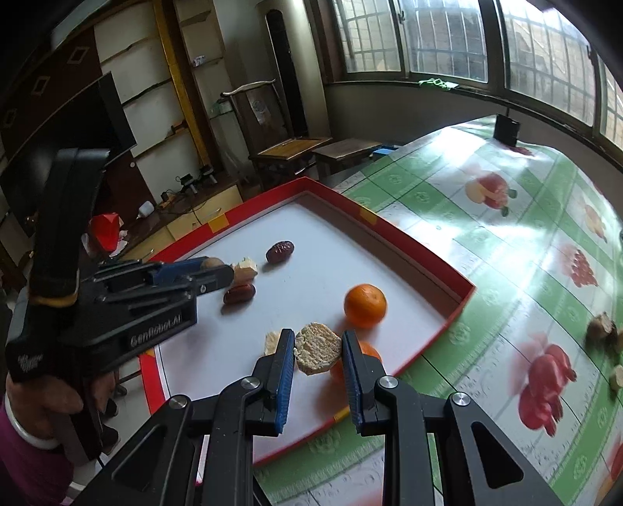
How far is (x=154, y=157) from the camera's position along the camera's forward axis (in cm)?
139.7

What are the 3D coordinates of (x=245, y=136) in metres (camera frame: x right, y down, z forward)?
(-0.460, -0.952, 1.394)

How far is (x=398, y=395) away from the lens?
0.069m

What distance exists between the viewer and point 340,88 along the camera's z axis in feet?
4.732

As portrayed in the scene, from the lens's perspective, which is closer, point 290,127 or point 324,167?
point 324,167

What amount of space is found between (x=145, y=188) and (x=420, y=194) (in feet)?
6.457

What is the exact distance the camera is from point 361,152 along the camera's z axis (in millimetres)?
1215

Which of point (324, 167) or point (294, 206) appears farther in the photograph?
point (324, 167)

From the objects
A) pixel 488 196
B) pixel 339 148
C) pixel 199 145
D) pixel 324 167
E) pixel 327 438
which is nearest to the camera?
pixel 327 438

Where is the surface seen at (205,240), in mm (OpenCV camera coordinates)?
(-140, -46, 287)

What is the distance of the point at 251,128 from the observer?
137.6cm

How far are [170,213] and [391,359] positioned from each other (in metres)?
1.765

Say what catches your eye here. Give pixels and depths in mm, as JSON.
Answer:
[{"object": "green tablecloth", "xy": [506, 242], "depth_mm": 225}, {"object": "tan cake-like slice", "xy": [316, 347], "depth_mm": 113}, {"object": "red date", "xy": [239, 294], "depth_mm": 209}]

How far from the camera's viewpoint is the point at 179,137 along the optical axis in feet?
4.679

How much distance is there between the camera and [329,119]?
1733 mm

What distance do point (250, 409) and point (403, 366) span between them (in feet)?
0.332

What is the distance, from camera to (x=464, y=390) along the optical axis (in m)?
0.138

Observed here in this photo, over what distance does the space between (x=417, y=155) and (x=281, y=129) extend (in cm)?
156.8
